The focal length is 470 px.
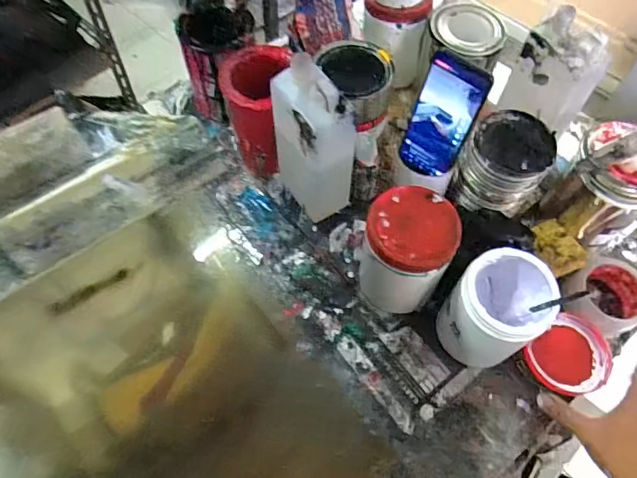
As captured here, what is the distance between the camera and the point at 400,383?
579 mm

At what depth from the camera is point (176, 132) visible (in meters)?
0.29

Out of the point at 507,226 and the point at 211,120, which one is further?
the point at 211,120

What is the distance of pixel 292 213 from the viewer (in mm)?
684

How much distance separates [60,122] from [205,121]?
0.49 meters

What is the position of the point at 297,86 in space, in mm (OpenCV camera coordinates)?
(-22, -165, 514)

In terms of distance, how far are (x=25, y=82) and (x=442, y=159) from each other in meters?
1.48

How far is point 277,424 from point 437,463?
0.643ft

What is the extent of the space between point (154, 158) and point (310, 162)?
0.924 feet

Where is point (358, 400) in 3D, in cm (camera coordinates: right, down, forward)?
(5.0, 19.5, 56.9)

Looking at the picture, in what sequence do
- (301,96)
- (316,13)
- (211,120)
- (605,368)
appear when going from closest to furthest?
(301,96) → (605,368) → (316,13) → (211,120)

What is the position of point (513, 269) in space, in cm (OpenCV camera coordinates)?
(23.3, 3.6, 55.0)

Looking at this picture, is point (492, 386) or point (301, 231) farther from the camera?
point (301, 231)

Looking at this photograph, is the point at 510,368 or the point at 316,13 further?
the point at 316,13

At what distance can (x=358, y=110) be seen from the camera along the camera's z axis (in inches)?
24.55

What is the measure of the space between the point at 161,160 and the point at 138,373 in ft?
4.20

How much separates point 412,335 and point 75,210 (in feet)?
1.46

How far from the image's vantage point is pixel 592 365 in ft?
1.89

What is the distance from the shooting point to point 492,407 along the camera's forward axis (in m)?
0.56

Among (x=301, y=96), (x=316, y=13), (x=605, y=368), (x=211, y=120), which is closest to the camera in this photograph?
(x=301, y=96)

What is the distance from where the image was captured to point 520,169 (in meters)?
0.56

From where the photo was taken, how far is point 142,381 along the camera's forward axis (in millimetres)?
1396

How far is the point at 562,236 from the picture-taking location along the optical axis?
606mm
